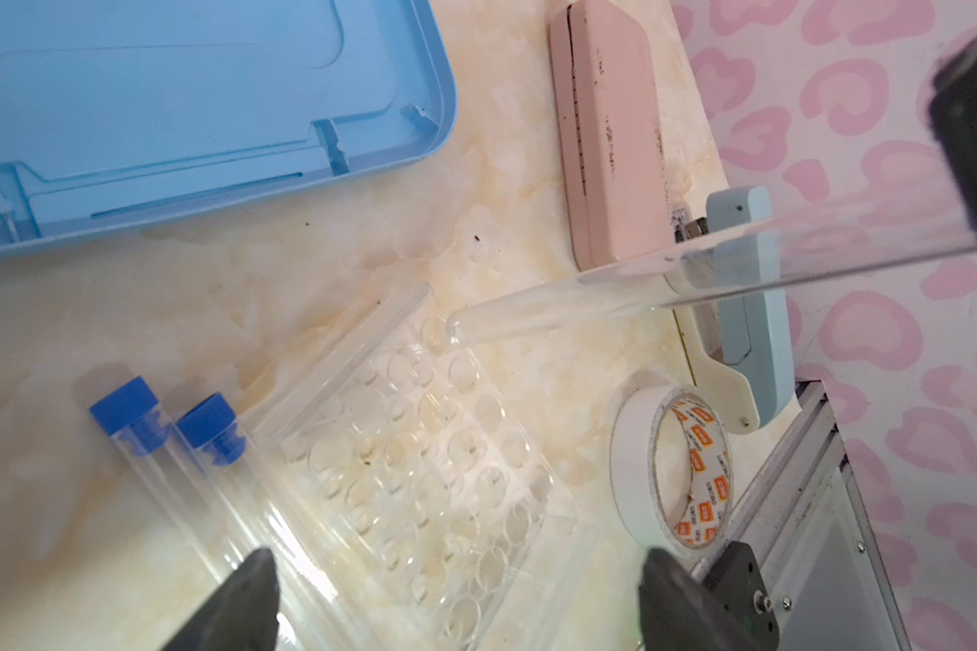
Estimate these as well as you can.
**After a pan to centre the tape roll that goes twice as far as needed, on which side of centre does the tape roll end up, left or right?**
Left.

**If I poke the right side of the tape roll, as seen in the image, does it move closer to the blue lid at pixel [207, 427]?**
Yes.

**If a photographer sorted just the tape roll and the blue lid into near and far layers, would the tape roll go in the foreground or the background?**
The background.

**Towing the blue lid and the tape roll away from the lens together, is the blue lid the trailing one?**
Yes.

